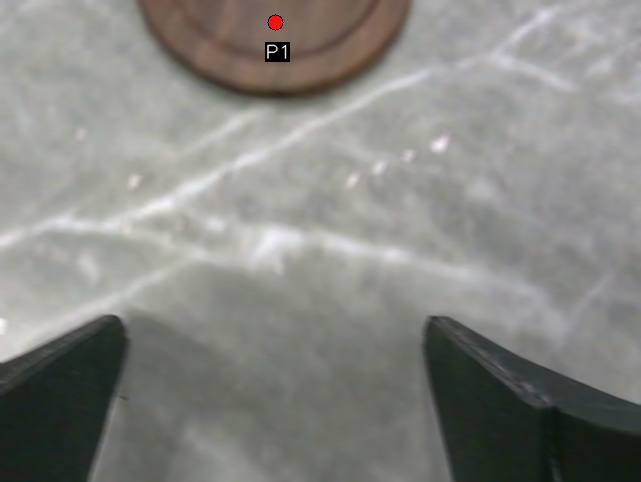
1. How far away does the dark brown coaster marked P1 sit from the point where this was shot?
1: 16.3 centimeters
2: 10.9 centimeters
1
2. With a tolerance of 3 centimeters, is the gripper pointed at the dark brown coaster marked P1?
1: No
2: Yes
1
